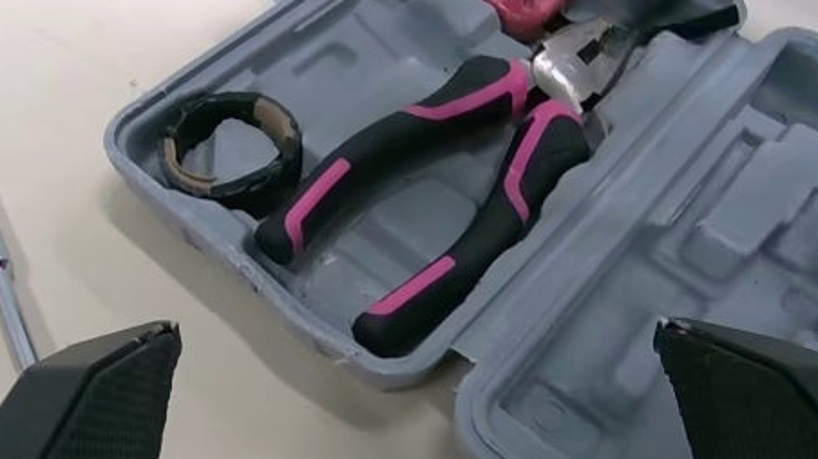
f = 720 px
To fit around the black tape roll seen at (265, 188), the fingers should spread 44mm.
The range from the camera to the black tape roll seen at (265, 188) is 207mm.
